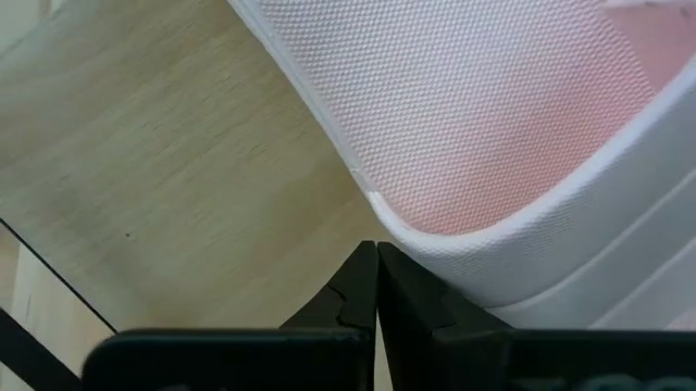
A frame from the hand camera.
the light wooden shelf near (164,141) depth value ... 0.26 meters
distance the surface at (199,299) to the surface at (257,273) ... 0.05 meters
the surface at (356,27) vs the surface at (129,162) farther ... The surface at (129,162)
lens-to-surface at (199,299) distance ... 0.29 meters
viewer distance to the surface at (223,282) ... 0.29 meters
